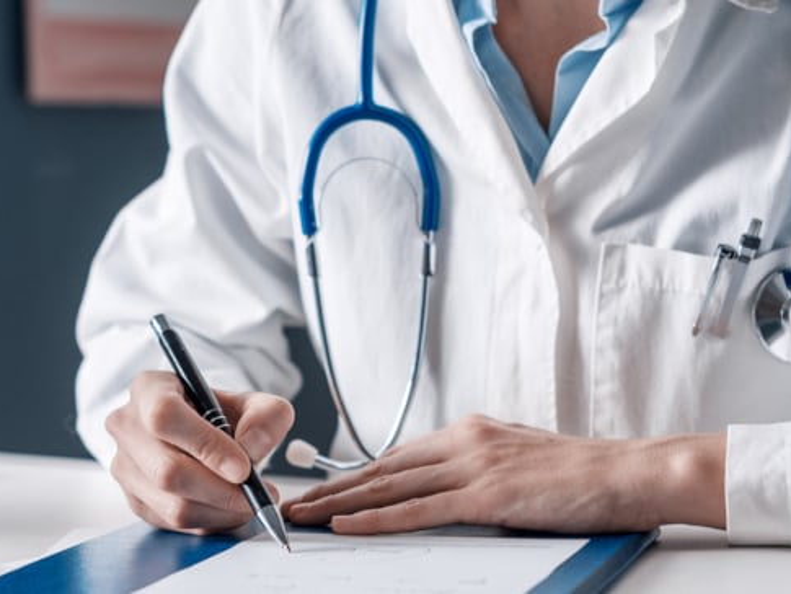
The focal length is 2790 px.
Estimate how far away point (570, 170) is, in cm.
156.4
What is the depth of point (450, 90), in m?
1.590
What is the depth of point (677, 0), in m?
1.530
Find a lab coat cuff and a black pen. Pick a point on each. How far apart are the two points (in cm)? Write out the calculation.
Lab coat cuff: pixel (773, 483), depth ~ 134.2 cm
Black pen: pixel (219, 421), depth ~ 139.3 cm
Gap in the image plane ~ 26.7 cm
Depth gap = 139.3 - 134.2 = 5.1 cm
Distance = sqrt(gap in the image plane**2 + depth gap**2) = sqrt(26.7**2 + 5.1**2) = 27.2 cm
